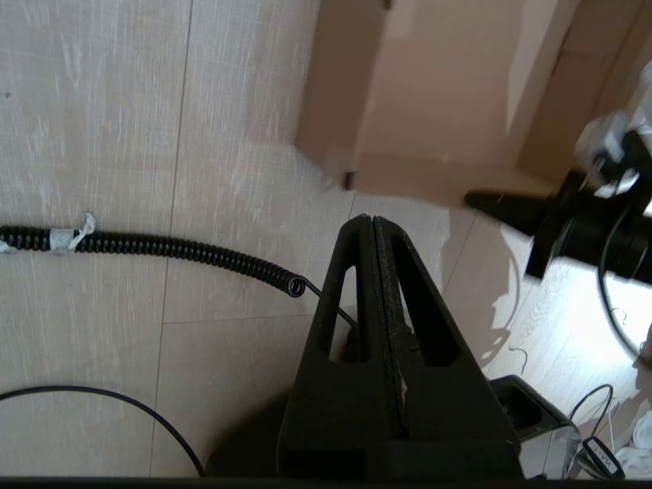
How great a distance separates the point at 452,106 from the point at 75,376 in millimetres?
533

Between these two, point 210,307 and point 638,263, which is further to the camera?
point 210,307

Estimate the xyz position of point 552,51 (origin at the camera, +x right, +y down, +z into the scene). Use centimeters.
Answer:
(27.6, -23.6, 53.7)

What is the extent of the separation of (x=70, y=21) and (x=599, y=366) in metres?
1.18

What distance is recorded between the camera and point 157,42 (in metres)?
0.38

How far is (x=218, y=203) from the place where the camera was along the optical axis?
46.9cm

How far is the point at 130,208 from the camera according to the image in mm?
436

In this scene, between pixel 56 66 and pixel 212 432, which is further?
pixel 212 432

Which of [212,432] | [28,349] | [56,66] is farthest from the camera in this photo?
[212,432]

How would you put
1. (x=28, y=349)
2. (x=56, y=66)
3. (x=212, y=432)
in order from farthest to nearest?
(x=212, y=432) > (x=28, y=349) > (x=56, y=66)

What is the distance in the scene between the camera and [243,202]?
18.88 inches

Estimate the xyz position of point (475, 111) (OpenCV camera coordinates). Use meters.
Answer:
(0.180, -0.162, 0.534)

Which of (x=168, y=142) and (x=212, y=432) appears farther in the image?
(x=212, y=432)

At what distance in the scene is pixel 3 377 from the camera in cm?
46.6

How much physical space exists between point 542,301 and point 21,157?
2.623 ft

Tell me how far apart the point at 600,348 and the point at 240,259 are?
0.91 metres

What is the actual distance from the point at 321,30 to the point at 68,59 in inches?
8.55

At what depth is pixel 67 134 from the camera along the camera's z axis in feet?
1.26

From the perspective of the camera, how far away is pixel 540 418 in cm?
47.5

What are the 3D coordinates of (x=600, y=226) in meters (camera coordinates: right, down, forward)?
(0.241, -0.016, 0.383)

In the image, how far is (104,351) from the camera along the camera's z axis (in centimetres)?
49.8

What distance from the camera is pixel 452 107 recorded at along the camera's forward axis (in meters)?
0.52

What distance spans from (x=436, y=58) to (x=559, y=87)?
0.583ft
